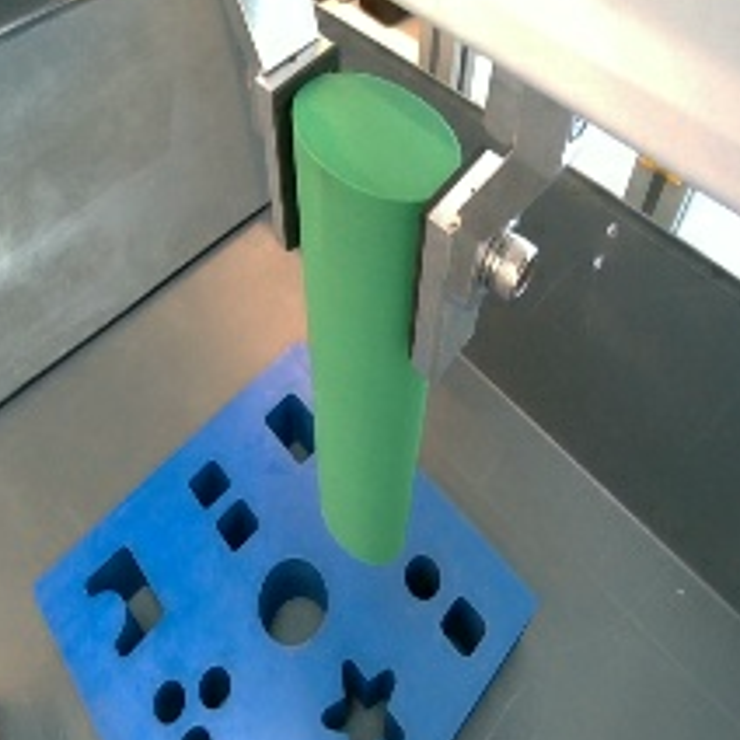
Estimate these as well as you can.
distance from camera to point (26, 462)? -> 42.9 centimeters.
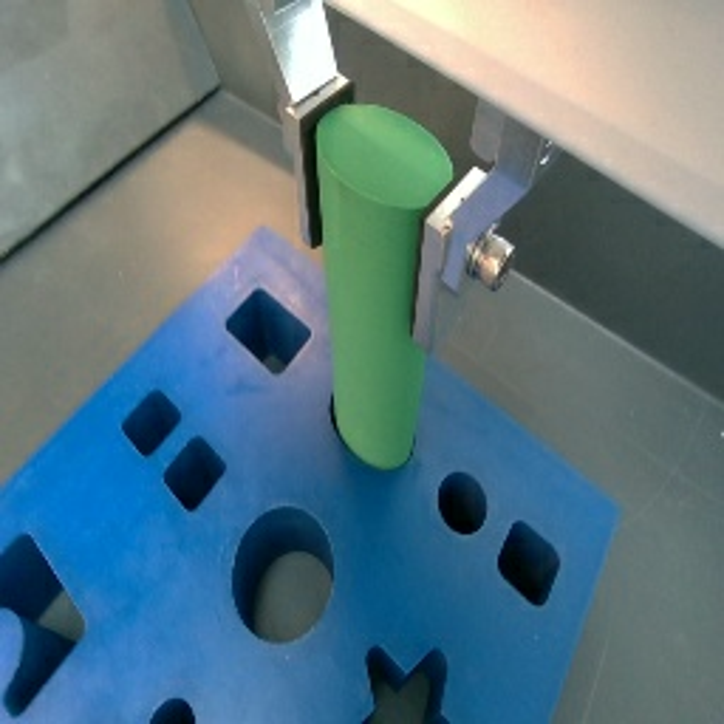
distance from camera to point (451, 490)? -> 22.0 centimeters.
